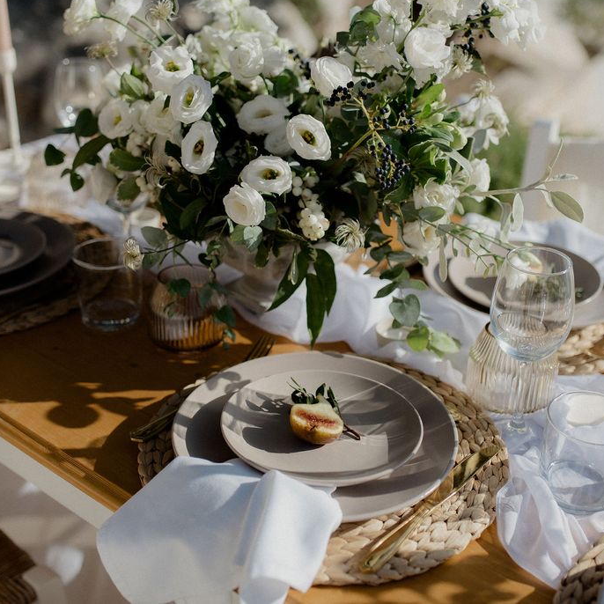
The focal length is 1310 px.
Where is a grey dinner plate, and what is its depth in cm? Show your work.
Location: (354, 497)
Edges: (187, 399), (454, 454)
Span in the image = √((454 - 187)² + (454 - 399)²) = 273 px
Actual span ≈ 26.5 cm
Depth = focal length · actual span / span in the image = 1310 · 26.5 / 273 = 127.2 cm
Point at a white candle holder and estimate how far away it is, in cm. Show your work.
Location: (11, 158)
Edges: (3, 202), (11, 47)
Span in the image = √((11 - 3)² + (202 - 47)²) = 155 px
Actual span ≈ 23.3 cm
Depth = focal length · actual span / span in the image = 1310 · 23.3 / 155 = 196.9 cm
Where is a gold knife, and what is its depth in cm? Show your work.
Location: (423, 509)
Edges: (360, 569), (497, 445)
Span in the image = √((497 - 360)² + (569 - 445)²) = 185 px
Actual span ≈ 16.9 cm
Depth = focal length · actual span / span in the image = 1310 · 16.9 / 185 = 119.7 cm
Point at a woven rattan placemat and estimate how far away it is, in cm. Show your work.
Location: (360, 534)
Edges: (143, 483), (492, 504)
Span in the image = √((492 - 143)² + (504 - 483)²) = 350 px
Actual span ≈ 32.1 cm
Depth = focal length · actual span / span in the image = 1310 · 32.1 / 350 = 120.1 cm
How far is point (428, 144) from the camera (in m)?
1.31
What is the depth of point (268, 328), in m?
1.53
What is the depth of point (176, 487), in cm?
118.0
